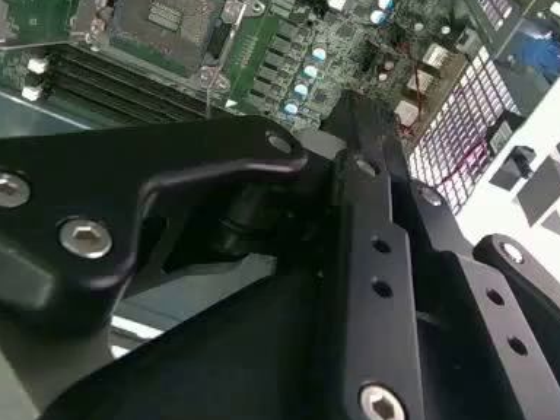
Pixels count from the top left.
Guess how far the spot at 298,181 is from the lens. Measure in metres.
0.112 metres.
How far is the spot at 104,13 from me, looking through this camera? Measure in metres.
0.341 metres.
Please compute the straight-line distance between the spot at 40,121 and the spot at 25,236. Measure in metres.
0.332 metres.
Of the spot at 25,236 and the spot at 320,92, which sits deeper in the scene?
The spot at 320,92.
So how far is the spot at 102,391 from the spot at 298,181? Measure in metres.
0.059 metres.
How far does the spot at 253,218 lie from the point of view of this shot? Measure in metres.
0.107 metres.
